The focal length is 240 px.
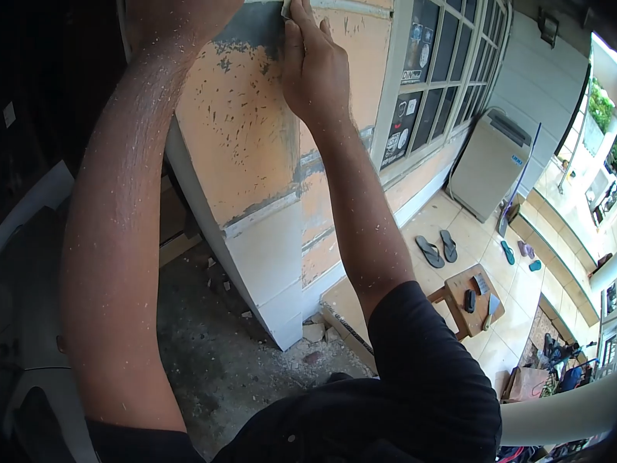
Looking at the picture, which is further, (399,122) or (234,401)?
(234,401)

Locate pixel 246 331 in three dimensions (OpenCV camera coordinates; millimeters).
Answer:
(-411, 670, 1442)

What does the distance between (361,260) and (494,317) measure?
965 millimetres

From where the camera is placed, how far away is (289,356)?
1.377 m

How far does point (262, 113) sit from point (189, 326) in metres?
1.580

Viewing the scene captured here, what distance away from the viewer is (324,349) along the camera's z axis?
1.410 meters

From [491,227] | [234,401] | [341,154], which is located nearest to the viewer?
[341,154]

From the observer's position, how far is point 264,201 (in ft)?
1.238

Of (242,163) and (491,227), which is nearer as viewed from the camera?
(242,163)

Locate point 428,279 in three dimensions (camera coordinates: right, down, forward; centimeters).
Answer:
(81.0, 32.1, 142.6)

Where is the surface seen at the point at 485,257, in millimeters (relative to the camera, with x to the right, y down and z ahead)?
(1482, 213, 1566)

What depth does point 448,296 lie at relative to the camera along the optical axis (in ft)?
2.952

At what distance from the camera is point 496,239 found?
165.5 cm

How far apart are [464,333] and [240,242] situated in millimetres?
991

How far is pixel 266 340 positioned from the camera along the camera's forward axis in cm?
140.5

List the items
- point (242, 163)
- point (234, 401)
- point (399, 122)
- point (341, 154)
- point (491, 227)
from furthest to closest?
point (491, 227) → point (234, 401) → point (399, 122) → point (242, 163) → point (341, 154)

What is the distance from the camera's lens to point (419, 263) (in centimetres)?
152.9

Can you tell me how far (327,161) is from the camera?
10.30 inches

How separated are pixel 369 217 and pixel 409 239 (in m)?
1.558

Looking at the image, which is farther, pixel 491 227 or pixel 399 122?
pixel 491 227

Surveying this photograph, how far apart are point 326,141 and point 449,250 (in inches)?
66.08

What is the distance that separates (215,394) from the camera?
45.63 inches

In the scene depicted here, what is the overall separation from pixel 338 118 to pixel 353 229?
137mm
